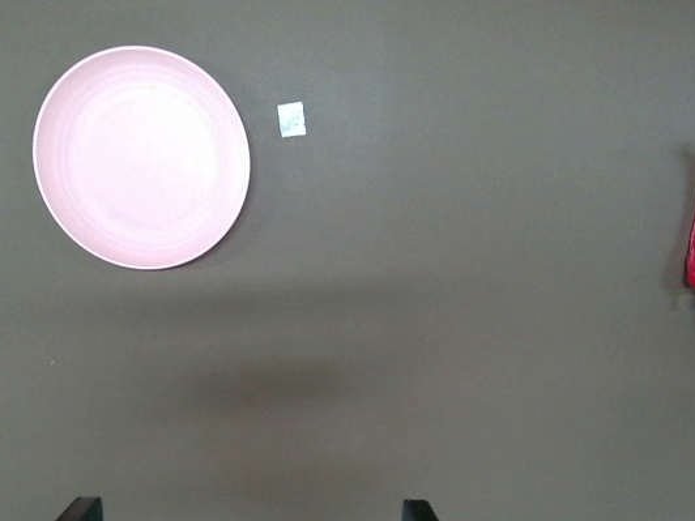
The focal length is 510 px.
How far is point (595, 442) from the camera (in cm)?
57.9
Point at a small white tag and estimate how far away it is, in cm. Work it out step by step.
Pixel: (291, 116)
Edges: (290, 103), (293, 136)
Size in pixels = sqrt((293 - 290)**2 + (136 - 103)**2) = 33 px
Actual size ~ 3.1 cm
Distance = focal length * actual size / size in pixels = 510 * 3.1 / 33 = 47.9 cm
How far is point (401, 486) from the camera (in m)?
0.58
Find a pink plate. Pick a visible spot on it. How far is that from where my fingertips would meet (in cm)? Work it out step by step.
Where the fingertips would meet: pixel (254, 510), depth ~ 16.4 cm
Pink plate: pixel (141, 153), depth ~ 48.3 cm
Forward = object depth - fingertip depth = 48.3 - 16.4 = 31.9 cm
Right of the fingertips ~ -12.8 cm
Down from the fingertips ~ -22.1 cm
Straight-line distance = sqrt(forward**2 + right**2 + down**2) = sqrt(31.9**2 + (-12.8)**2 + (-22.1)**2) = 40.9 cm
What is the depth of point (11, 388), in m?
0.54
